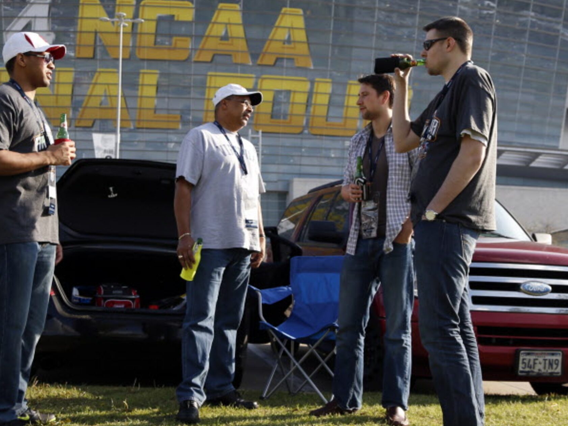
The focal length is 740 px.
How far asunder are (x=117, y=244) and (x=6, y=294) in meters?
1.99

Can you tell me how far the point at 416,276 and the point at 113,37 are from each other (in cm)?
5164

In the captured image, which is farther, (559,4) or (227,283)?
(559,4)

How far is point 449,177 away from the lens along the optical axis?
337cm

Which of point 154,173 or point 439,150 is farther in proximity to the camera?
point 154,173

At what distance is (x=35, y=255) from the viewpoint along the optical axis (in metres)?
3.80

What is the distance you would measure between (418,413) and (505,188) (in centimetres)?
5190

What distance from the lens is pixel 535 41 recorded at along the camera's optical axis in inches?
2274

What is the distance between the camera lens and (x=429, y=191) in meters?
3.52

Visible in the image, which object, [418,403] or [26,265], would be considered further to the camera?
[418,403]

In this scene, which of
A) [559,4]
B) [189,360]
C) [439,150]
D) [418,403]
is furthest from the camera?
[559,4]

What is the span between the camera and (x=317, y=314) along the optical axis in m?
5.59

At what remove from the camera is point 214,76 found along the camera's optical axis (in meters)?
53.2

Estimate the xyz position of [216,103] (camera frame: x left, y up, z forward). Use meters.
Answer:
(0.44, 0.71, 4.83)

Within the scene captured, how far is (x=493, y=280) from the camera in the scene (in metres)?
5.54

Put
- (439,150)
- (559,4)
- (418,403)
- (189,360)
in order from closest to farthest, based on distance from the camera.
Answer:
(439,150), (189,360), (418,403), (559,4)

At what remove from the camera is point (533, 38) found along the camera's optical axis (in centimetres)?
5766

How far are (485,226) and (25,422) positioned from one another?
2598 millimetres

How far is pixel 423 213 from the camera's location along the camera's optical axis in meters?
3.47

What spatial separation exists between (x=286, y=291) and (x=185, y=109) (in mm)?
49008

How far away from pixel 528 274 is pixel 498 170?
57.9 metres

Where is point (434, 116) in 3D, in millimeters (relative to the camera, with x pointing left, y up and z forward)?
(-725, 465, 3557)

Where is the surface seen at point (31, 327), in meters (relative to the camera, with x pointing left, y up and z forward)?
(1.37, -0.62, 4.02)
